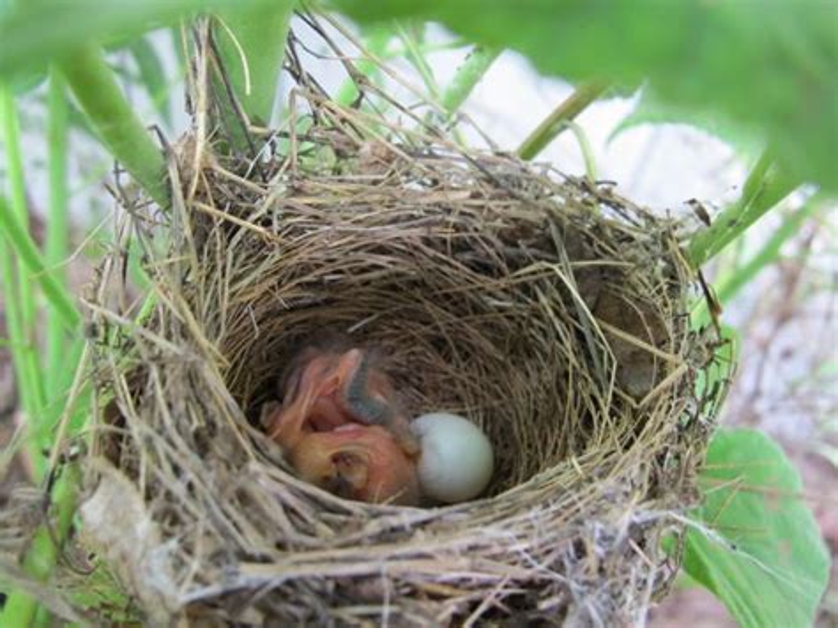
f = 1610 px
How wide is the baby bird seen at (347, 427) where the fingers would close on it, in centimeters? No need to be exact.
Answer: ~2 cm.
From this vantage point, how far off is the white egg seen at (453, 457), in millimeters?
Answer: ~267 mm.
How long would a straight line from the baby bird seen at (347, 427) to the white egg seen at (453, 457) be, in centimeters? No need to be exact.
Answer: ~2 cm.
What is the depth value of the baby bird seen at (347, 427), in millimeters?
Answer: ~271 mm.
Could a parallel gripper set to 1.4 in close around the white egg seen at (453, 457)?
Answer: Yes.
